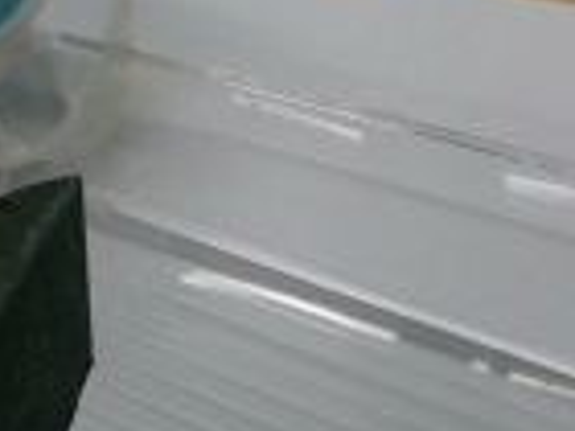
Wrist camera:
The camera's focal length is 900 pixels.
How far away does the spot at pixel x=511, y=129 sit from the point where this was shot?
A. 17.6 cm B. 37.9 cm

B. 37.9 cm

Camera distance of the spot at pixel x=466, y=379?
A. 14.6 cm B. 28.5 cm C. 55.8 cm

B. 28.5 cm

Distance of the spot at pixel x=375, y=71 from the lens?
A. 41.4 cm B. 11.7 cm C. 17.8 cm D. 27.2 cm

A. 41.4 cm

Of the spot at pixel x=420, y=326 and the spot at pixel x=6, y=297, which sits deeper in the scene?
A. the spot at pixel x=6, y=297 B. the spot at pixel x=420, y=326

B. the spot at pixel x=420, y=326

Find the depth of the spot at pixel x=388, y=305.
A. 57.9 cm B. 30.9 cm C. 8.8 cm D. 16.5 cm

B. 30.9 cm

